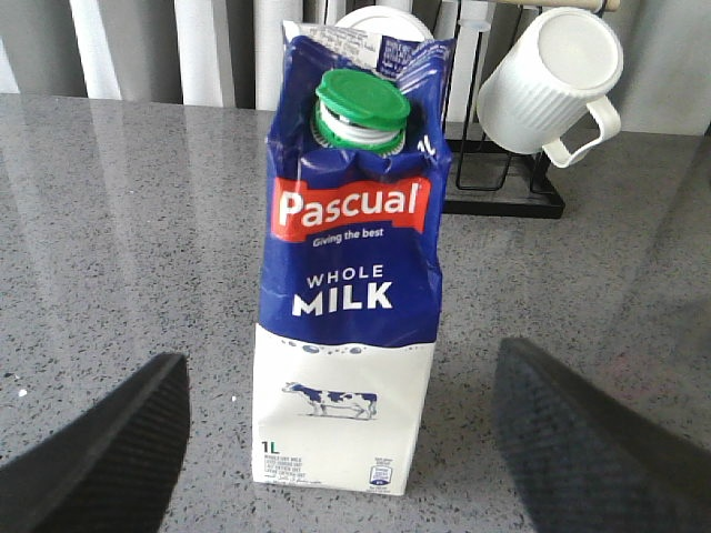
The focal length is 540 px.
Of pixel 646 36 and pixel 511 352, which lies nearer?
pixel 511 352

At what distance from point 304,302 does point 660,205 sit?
0.470 metres

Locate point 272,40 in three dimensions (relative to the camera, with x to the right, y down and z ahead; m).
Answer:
(-0.090, -0.217, 0.589)

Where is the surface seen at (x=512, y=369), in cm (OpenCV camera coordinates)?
(2.9, 2.3, 10.1)

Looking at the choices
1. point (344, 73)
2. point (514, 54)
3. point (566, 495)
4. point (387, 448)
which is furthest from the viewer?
point (514, 54)

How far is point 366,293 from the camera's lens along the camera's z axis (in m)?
0.192

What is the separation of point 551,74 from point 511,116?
5.4cm

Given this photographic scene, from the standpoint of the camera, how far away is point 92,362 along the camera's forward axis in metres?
0.320

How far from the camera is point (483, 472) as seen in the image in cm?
28.1

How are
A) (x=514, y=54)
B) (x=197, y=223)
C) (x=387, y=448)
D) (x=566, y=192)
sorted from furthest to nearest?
1. (x=566, y=192)
2. (x=197, y=223)
3. (x=514, y=54)
4. (x=387, y=448)

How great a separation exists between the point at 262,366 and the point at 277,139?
0.093 m

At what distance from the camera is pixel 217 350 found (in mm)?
334

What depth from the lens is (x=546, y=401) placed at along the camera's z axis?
89 millimetres

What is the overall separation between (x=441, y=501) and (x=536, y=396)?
202 mm

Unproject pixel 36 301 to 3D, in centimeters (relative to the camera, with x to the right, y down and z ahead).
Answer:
(-20.8, 3.9, 35.7)

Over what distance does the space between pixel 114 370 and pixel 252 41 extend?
42.7 centimetres

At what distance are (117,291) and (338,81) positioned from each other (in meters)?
0.265

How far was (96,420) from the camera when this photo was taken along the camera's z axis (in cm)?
7.9

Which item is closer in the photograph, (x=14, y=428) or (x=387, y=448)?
(x=387, y=448)

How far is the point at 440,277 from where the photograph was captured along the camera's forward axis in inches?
7.52

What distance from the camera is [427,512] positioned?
262 mm

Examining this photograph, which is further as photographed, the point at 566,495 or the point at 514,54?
the point at 514,54

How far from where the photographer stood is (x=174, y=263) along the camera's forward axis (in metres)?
0.398
